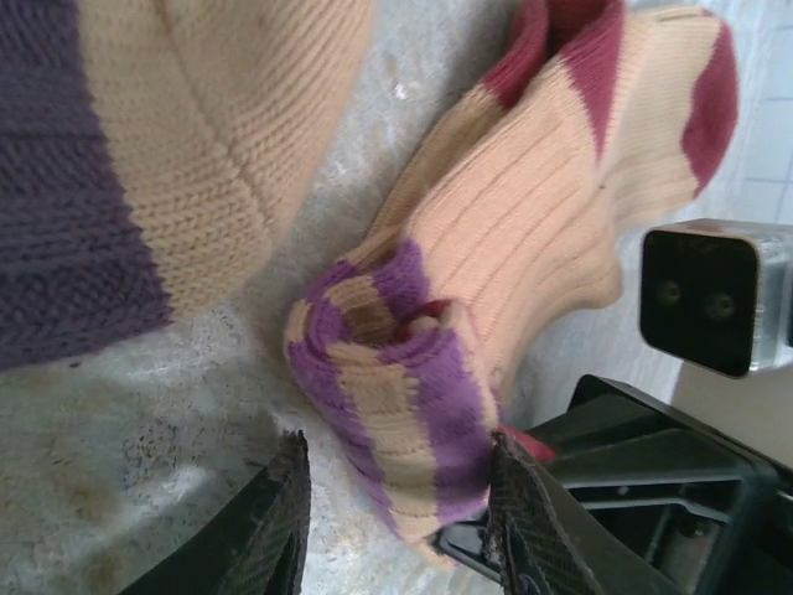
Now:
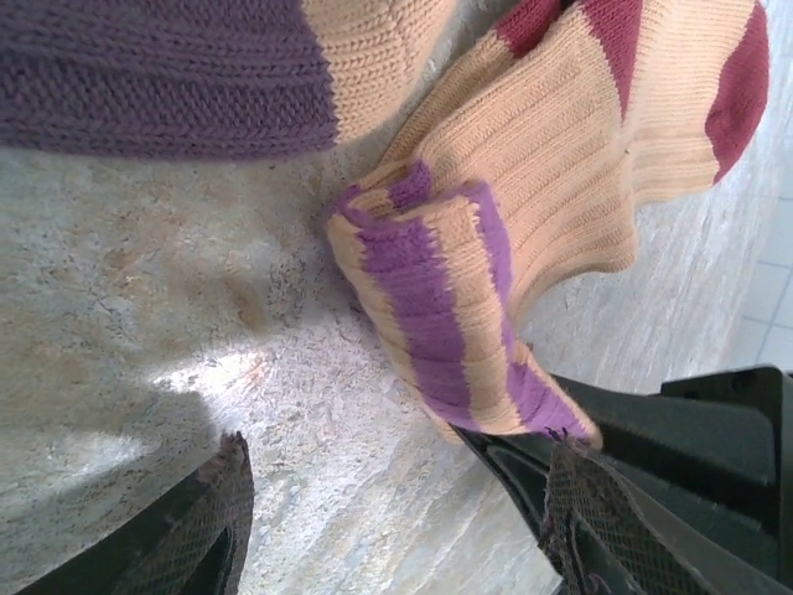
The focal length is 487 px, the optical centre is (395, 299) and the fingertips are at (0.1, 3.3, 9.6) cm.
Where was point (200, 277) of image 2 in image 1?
[7, 482]
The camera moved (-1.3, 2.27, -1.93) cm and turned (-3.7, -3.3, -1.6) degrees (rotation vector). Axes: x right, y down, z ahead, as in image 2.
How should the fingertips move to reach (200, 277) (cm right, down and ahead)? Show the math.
Same point in image 1: (7, 482)
Lens distortion: small
Corrected for the turn = (7, 482) rotated by (3.7, 3.3, 1.6) degrees = (54, 430)
Parallax in y = 430 - 277 = 153 px
Pixels from centre = 430 - 299 = 131 px
Depth = (focal length × move down - pixels from centre × move ahead) / parallax = (487 × 2.27 - 131 × (-1.93)) / 153 = (1105.49 - (-252.83)) / 153 = 1358.32 / 153 = 8.9 cm
Right of the camera = (x - centre x) × depth / focal length = (200 - 395) × 8.9 / 487 = -3.6 cm
Down from the camera = (y - centre y) × depth / focal length = (277 - 299) × 8.9 / 487 = -0.4 cm
Offset = (right, down, depth) - fingertips = (-3.6, -0.4, 8.9) - (0.1, 3.3, 9.6) = (-3.7, -3.7, -0.7) cm
Between the fingers? no
